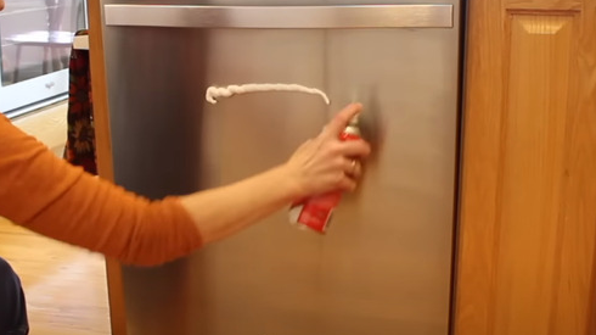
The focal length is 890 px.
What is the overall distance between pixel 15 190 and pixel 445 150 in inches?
28.5

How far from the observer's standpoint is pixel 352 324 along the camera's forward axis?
151cm

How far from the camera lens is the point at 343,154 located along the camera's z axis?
103 cm

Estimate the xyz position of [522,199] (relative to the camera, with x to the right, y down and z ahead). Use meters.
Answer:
(0.35, 0.05, 1.42)

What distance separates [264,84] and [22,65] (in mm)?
1845

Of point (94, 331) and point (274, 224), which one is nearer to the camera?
point (274, 224)

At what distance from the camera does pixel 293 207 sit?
1110mm

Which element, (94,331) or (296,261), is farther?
(94,331)

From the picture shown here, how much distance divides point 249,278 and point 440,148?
1.31ft

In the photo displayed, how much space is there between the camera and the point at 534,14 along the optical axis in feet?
4.39

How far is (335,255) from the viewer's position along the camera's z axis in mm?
1481

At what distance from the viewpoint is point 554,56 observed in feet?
4.42

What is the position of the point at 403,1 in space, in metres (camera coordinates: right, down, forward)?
(0.16, -0.25, 1.34)

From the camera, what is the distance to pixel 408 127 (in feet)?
4.57

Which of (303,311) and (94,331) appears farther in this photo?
(94,331)

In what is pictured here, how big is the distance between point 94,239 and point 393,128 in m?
0.61

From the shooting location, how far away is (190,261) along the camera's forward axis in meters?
1.56

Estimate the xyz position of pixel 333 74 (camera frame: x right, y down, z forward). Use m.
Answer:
(0.06, -0.14, 1.39)

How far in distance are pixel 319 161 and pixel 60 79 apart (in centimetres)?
249

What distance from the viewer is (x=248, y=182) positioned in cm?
100

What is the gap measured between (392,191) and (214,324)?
1.35 feet
